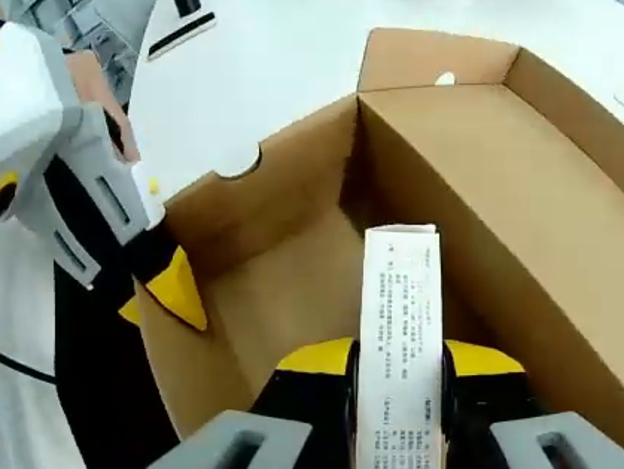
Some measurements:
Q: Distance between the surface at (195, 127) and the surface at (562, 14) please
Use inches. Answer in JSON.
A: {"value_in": 19.6}
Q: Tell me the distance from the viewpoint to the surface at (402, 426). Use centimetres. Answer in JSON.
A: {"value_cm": 8.6}
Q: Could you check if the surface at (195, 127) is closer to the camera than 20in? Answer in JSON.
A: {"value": true}
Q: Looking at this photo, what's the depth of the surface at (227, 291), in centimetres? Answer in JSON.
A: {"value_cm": 18.7}
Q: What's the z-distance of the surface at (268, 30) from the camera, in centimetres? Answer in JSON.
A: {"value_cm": 31.4}
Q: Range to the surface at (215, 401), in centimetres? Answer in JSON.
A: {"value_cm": 13.2}
